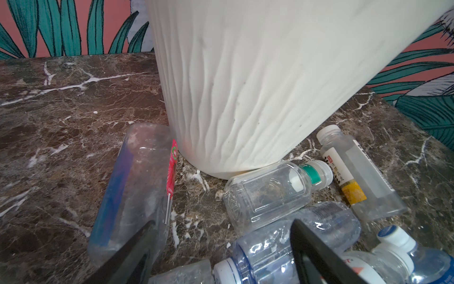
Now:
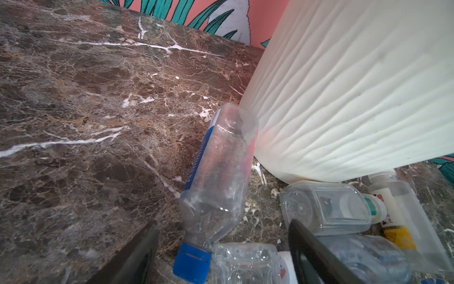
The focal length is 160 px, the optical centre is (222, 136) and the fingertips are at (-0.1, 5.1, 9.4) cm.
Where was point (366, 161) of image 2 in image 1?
[269, 140]
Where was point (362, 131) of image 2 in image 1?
[242, 117]
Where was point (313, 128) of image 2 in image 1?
[207, 126]
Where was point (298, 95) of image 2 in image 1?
[180, 98]
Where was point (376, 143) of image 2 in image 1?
[259, 122]
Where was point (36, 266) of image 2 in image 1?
out of view
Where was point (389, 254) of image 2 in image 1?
[334, 218]
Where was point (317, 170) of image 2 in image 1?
[241, 161]
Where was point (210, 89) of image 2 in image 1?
[136, 111]
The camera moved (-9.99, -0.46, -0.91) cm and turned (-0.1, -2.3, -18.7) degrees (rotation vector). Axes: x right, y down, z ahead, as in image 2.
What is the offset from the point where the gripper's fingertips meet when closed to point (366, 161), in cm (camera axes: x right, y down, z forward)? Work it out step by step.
Match in image 1: (269, 140)
Lens distortion: small
With the camera's turn undone = (269, 140) rotated by (0.1, 2.3, 18.7) degrees = (272, 156)
Shift in x = 272 − 366 = -94 px
Pixels from centre = 272 − 222 = 50 px
Depth = (focal length × move right − pixels from centre × move ahead) / shift = (160 × (-9.99) − 50 × (-0.91)) / (-94) = (-1598.4 − (-45.5)) / (-94) = -1552.9 / (-94) = 16.5 cm
Right of the camera ≈ 15.0 cm
Down from the camera ≈ 2.4 cm
Offset = (right, down, depth) − fingertips = (15.0, 2.4, 16.5) − (-0.1, 5.1, 9.4) = (15.1, -2.7, 7.1) cm
Between the fingers? no
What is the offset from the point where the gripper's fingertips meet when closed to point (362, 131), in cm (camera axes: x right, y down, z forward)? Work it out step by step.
Match in image 1: (242, 117)
Lens distortion: small
With the camera's turn undone = (242, 117) rotated by (0.1, 2.3, 18.7) degrees = (254, 125)
Shift in x = 254 − 362 = -108 px
Pixels from centre = 254 − 222 = 32 px
Depth = (focal length × move right − pixels from centre × move ahead) / shift = (160 × (-9.99) − 32 × (-0.91)) / (-108) = (-1598.4 − (-29.12)) / (-108) = -1569.28 / (-108) = 14.5 cm
Right of the camera = (x − centre x) × depth / focal length = (362 − 222) × 14.5 / 160 = 12.7 cm
Down from the camera = (y − centre y) × depth / focal length = (131 − 136) × 14.5 / 160 = -0.5 cm
Offset = (right, down, depth) − fingertips = (12.7, -0.5, 14.5) − (-0.1, 5.1, 9.4) = (12.8, -5.6, 5.1) cm
Between the fingers? no
